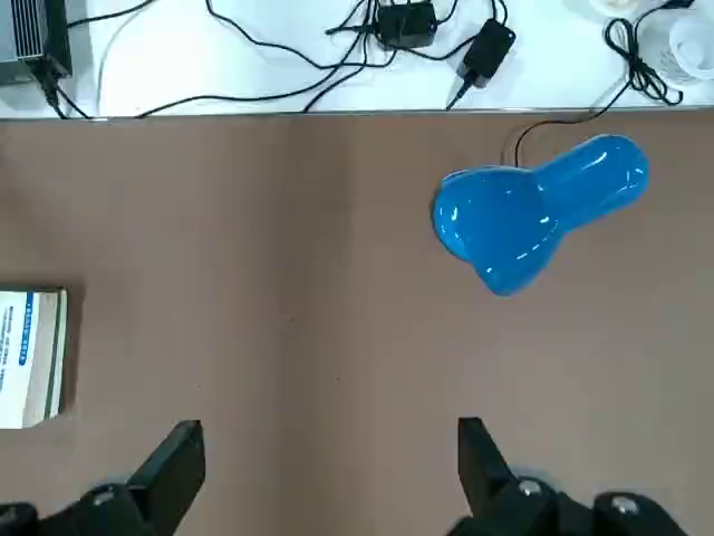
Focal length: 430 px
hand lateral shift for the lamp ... Right 11.0 centimeters.
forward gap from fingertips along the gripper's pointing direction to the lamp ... 16.1 centimeters.
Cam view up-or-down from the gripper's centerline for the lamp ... Up.
